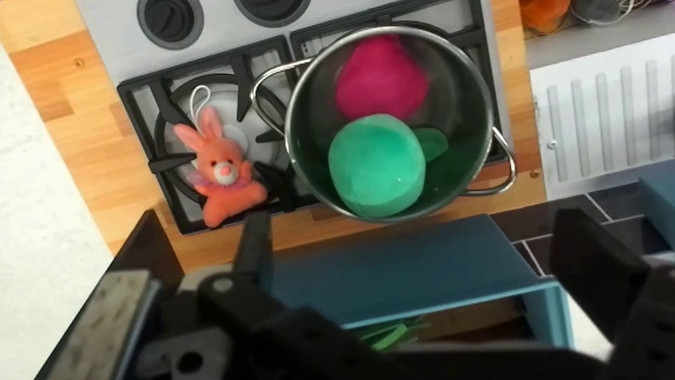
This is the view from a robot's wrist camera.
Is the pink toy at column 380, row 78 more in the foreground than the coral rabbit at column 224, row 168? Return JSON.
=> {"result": true}
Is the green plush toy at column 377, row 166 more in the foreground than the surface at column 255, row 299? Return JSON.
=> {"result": false}
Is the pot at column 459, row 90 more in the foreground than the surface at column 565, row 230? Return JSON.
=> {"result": false}
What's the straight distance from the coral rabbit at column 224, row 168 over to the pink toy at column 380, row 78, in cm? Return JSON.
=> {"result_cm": 14.2}
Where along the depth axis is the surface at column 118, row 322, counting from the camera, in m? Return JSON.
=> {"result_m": 0.097}
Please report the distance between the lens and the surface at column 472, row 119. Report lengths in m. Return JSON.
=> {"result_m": 0.335}
